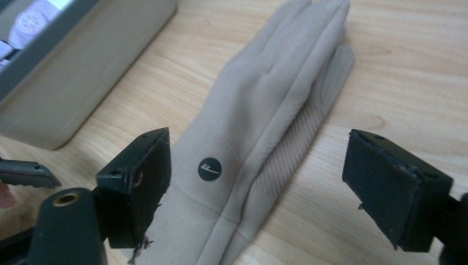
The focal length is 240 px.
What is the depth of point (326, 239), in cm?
14.3
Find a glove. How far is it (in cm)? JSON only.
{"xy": [265, 127], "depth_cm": 17.2}
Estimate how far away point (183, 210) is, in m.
0.16
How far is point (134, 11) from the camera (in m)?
0.27
